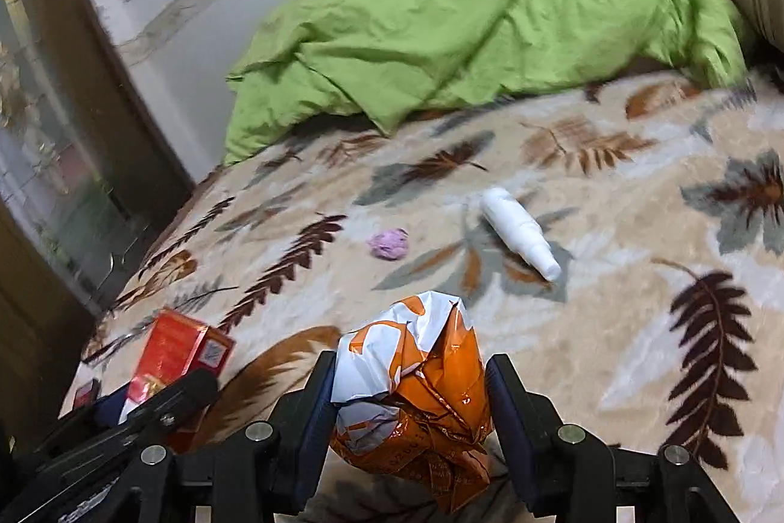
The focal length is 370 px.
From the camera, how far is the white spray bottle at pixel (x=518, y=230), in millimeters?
268 millimeters
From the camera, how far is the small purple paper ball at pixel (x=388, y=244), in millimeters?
327 millimeters
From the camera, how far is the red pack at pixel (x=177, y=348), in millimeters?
163 millimeters
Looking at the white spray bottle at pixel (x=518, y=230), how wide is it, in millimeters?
29 millimeters
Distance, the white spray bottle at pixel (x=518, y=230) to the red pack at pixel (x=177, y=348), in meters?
0.238 meters
